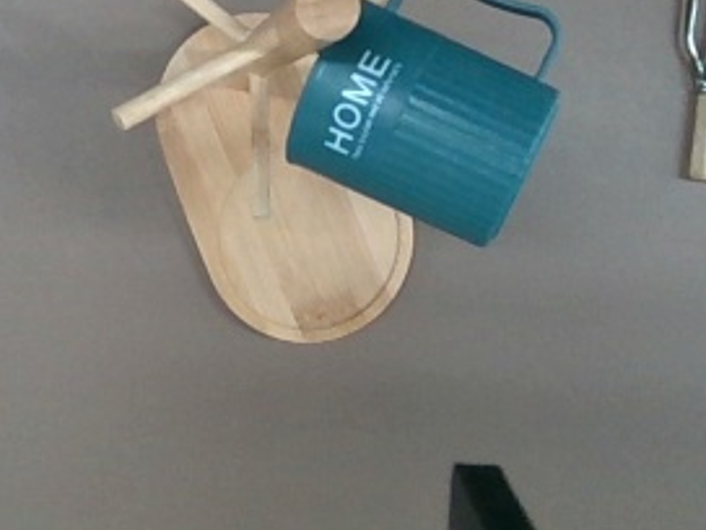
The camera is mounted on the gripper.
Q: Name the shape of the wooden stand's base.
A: An elongated oval with rounded ends
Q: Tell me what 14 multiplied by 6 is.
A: 14 multiplied by 6 is 84.
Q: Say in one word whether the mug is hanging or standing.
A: Hanging
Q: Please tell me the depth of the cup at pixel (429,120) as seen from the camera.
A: 41 cm
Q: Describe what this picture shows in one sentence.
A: A teal mug with the word HOME on it hangs from a light wooden stand on a plain grey-brown surface, with part of a metal and wood item at the right edge and a dark object at the bottom.
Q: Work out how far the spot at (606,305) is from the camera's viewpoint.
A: 72 cm
